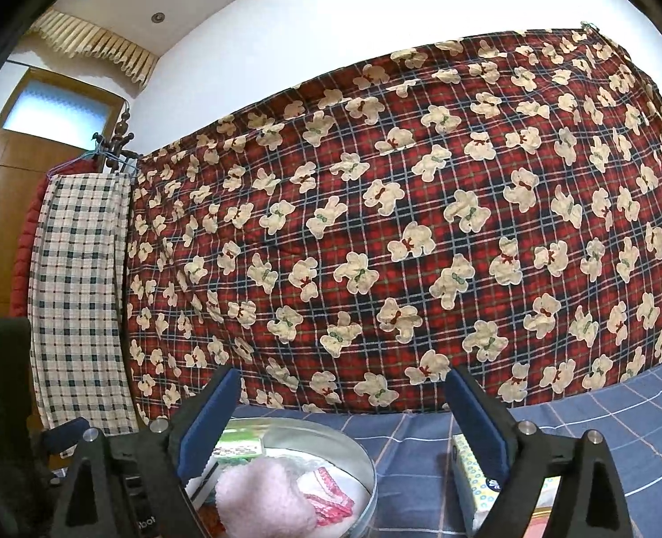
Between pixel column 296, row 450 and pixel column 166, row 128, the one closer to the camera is pixel column 296, row 450.
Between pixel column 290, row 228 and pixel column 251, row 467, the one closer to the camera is pixel column 251, row 467.
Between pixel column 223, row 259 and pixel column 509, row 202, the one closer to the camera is pixel column 509, row 202.
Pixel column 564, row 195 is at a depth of 333 mm.
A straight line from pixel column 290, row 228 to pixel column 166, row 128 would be 745 mm long.
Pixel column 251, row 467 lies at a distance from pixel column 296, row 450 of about 162 mm.
